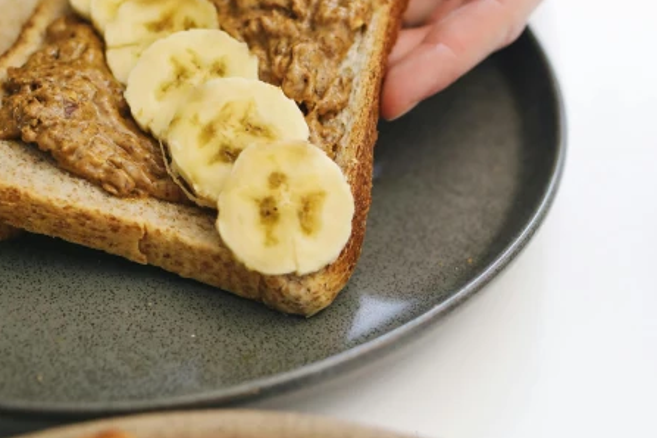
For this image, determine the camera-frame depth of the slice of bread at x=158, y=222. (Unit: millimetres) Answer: Maybe 408 mm.
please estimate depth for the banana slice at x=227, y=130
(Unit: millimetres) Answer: Around 409 mm.
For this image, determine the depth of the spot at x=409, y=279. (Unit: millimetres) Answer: Looks like 411 mm.
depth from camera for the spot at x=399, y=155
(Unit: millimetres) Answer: It's 460 mm away.
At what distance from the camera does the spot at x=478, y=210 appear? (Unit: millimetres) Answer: Approximately 436 mm.
